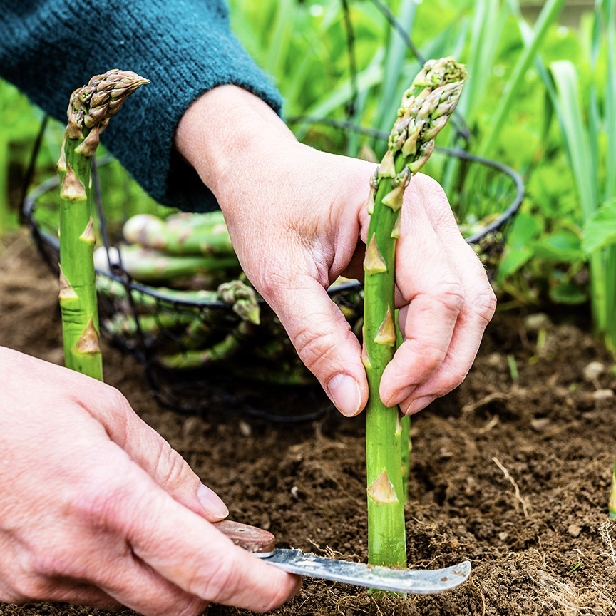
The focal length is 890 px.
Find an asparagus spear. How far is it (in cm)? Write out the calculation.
Location: (380, 295)
Edges: (371, 562), (428, 63)
Apparent size = √((428 − 371)² + (562 − 63)²) = 502 px
True size ≈ 19.5 cm
Distance = focal length × true size ÷ apparent size = 890 × 19.5 ÷ 502 = 34.6 cm
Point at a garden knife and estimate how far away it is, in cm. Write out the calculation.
Location: (342, 568)
Edges: (214, 526), (460, 583)
Apparent size = √((460 − 214)² + (583 − 526)²) = 253 px
True size ≈ 9.7 cm
Distance = focal length × true size ÷ apparent size = 890 × 9.7 ÷ 253 = 34.1 cm
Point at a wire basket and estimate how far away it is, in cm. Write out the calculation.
Location: (210, 324)
Edges: (105, 338), (517, 206)
Apparent size = √((517 − 105)² + (338 − 206)²) = 433 px
True size ≈ 27.2 cm
Distance = focal length × true size ÷ apparent size = 890 × 27.2 ÷ 433 = 55.9 cm
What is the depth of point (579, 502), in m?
0.438
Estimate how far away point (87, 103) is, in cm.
35.0
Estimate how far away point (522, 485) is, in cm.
46.2
